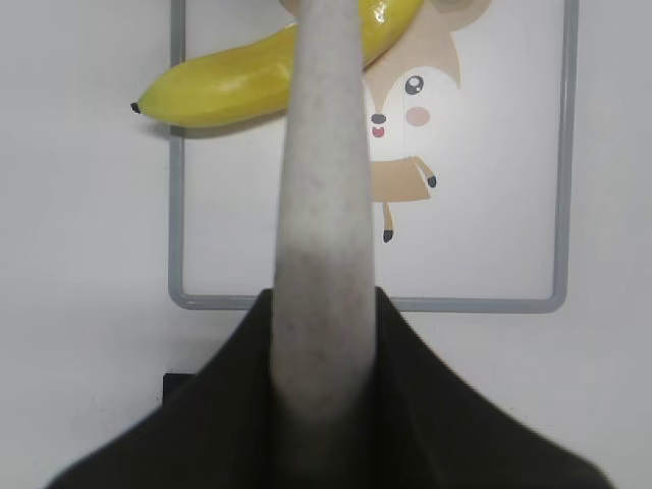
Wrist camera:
Point x=257, y=76 appears at a camera distance of 24.1 cm.
The distance from point x=54, y=289 to point x=141, y=119 is 10.6 cm.
Between point x=95, y=392 and point x=74, y=64, the distance is 18.2 cm.
Between point x=141, y=119 and point x=408, y=350, the nearer to the camera turns out to be point x=408, y=350.
Looking through the camera, point x=95, y=392 is about 28.2 cm away.
The direct distance between point x=408, y=350 and point x=209, y=228 works out to 20.2 cm.
